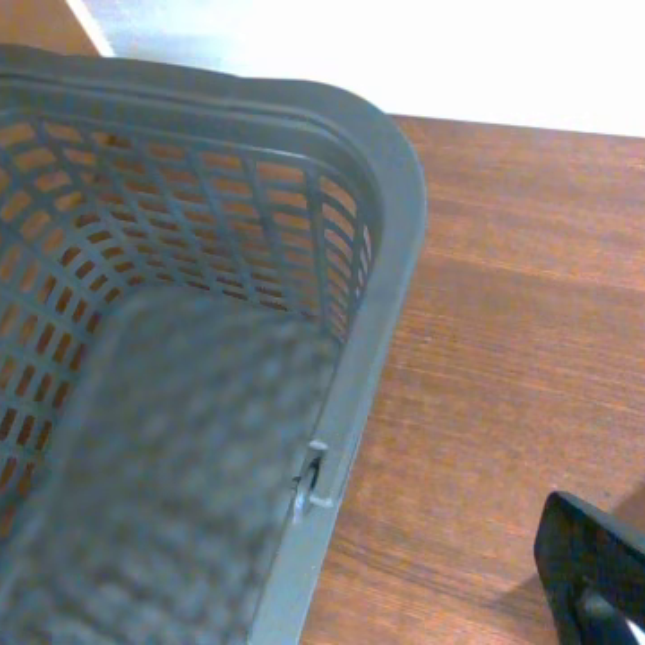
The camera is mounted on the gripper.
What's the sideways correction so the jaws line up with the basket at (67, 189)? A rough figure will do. 13 centimeters left
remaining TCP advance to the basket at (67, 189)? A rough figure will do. ~34 centimeters
